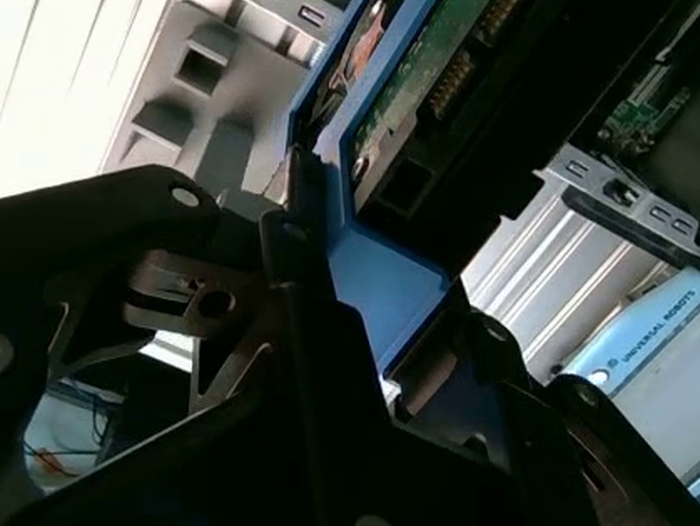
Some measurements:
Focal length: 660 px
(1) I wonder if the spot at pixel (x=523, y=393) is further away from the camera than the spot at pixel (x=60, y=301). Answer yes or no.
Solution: Yes
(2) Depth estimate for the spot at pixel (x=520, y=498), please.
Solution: About 8.4 cm
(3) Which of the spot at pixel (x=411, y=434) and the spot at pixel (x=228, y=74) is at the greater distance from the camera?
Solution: The spot at pixel (x=228, y=74)
